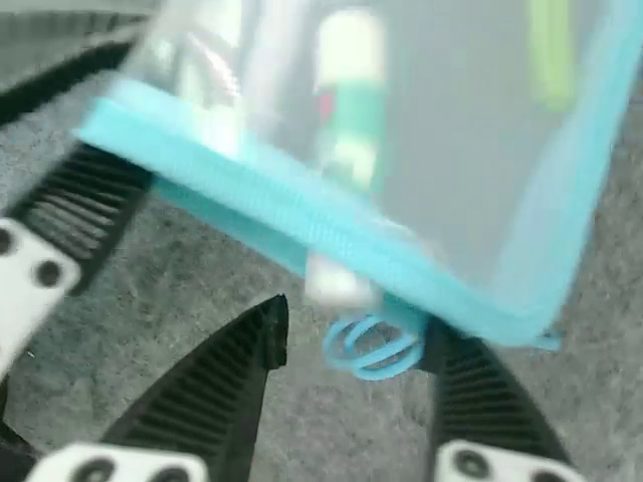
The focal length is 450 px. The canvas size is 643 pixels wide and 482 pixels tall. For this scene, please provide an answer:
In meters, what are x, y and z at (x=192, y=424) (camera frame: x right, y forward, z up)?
(-0.026, 0.085, -0.034)

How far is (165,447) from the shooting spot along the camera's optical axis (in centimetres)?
7.9

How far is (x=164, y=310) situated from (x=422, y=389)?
14.3cm

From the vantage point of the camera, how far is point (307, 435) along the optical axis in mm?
255

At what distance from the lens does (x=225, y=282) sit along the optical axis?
227mm

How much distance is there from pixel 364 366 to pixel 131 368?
0.123 metres

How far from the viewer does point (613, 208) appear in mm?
224

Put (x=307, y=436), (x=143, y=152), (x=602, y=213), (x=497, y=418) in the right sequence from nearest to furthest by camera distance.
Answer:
(x=497, y=418), (x=143, y=152), (x=602, y=213), (x=307, y=436)

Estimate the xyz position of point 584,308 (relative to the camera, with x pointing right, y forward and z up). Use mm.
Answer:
(133, 239, -35)

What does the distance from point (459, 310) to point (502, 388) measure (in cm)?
2.5

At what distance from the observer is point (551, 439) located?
84 mm

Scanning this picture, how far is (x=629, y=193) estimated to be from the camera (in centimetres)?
22.2

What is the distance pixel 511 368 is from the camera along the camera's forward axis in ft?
0.812

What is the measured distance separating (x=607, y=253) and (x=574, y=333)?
0.151ft

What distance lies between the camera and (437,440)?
0.081 metres

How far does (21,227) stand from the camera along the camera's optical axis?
109mm

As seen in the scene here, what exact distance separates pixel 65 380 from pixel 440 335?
21.7cm

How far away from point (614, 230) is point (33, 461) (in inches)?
13.29

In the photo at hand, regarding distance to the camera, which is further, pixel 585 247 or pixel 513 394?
pixel 585 247

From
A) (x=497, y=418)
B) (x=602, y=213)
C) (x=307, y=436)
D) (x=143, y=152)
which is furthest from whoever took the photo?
(x=307, y=436)

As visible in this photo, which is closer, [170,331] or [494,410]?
[494,410]

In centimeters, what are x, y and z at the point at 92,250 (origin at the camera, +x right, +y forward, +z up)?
(-6.2, 11.8, -0.2)
